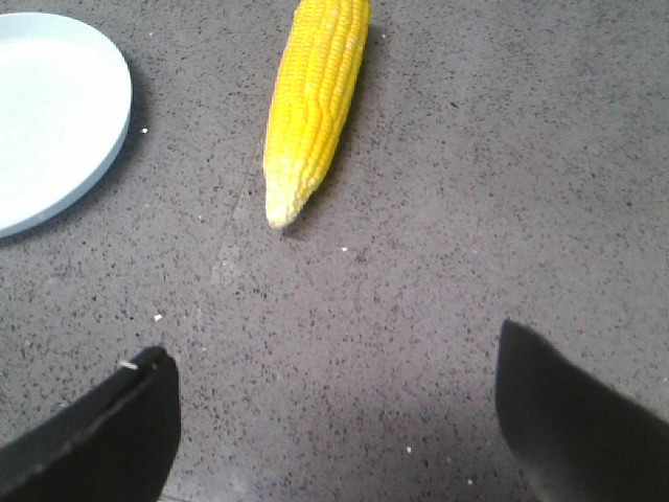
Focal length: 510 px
Work out how far left or right the corn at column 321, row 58 is from the claw. Round it. 0.01 m to the left
TCP to the plate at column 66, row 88, side/vertical/depth components? Round it. 0.19 m to the left, then 0.04 m up, then 0.27 m forward
What depth does the camera see the corn at? Round it. Approx. 0.32 m
vertical offset, wrist-cam image, gripper line to the corn
Round it. 0.06 m up
